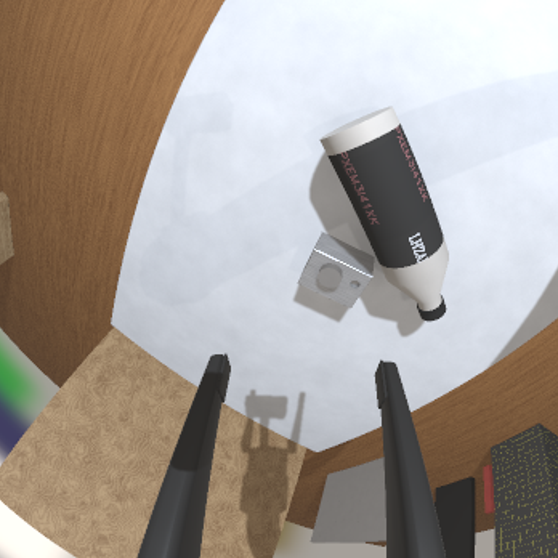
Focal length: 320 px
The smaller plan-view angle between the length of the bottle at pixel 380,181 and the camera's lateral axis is 59 deg.
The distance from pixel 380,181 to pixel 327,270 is 107 mm.
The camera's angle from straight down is 39 deg.
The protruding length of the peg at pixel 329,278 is 9 mm.
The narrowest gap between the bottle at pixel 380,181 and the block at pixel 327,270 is 11 mm.
